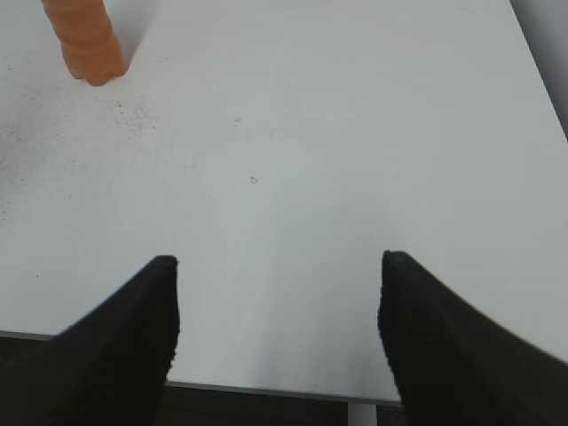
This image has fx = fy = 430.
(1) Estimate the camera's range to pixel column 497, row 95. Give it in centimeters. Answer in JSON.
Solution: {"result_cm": 48.2}
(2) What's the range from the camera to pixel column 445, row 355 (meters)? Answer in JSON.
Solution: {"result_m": 0.080}
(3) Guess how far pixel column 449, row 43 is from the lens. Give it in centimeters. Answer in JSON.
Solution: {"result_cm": 53.4}
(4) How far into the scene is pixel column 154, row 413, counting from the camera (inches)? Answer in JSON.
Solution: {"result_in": 4.0}
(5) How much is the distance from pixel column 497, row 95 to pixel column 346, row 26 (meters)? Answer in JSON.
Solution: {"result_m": 0.202}
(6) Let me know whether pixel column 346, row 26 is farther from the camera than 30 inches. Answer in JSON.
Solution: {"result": false}
